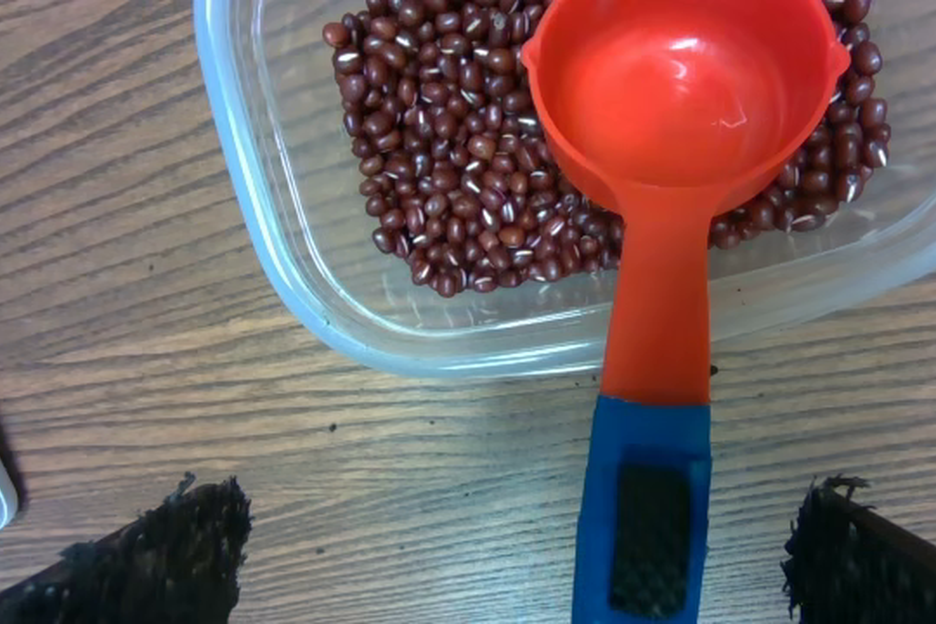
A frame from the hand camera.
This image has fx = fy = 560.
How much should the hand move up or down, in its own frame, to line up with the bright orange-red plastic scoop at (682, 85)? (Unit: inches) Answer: Up by 2.5 inches.
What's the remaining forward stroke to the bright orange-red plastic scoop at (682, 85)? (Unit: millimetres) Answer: About 78 millimetres.
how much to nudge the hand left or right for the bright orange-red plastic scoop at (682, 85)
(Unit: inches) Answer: Right by 1.5 inches.
